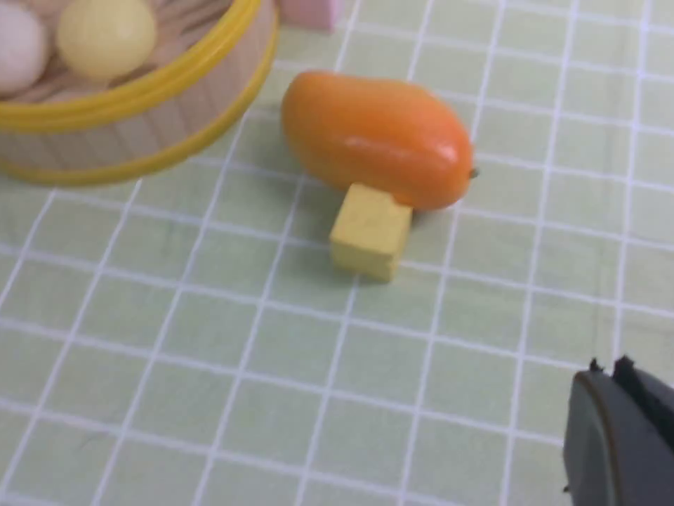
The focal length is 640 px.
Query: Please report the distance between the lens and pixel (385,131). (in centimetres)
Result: roughly 34.3 centimetres
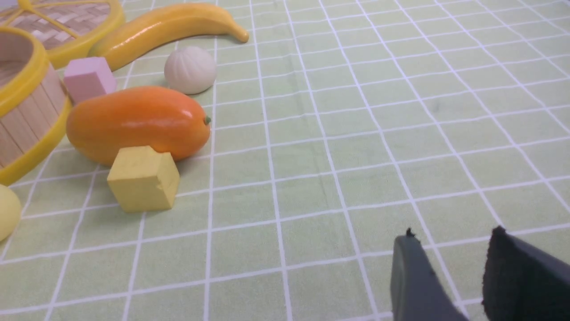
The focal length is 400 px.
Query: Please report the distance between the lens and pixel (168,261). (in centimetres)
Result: roughly 27.7 centimetres
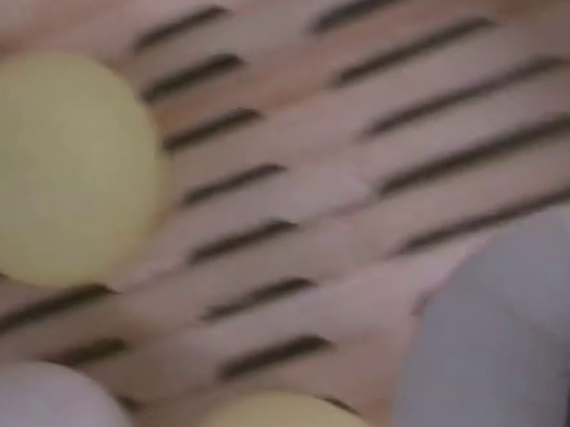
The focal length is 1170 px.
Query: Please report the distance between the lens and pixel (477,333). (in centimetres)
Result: roughly 13.7 centimetres
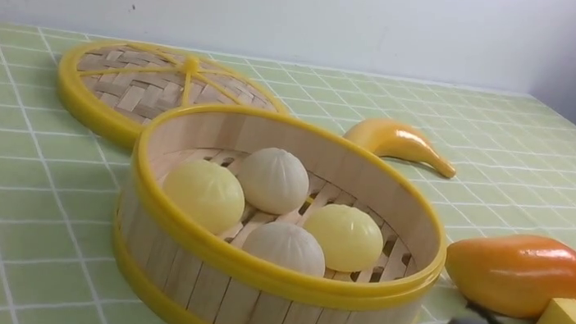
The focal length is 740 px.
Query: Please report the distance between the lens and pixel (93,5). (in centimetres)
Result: roughly 77.2 centimetres
